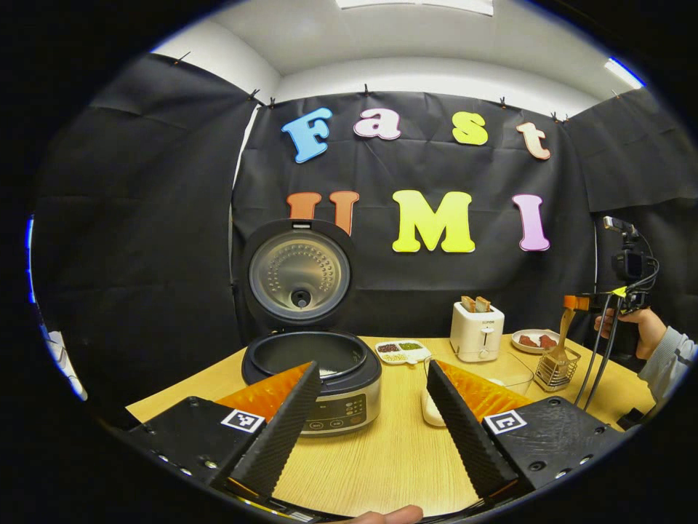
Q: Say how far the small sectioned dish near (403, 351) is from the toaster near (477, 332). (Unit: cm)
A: ~22.1 centimeters
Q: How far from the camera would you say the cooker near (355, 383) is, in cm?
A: Maybe 25.5 centimeters.
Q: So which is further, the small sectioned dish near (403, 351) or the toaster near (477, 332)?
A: Probably the small sectioned dish.
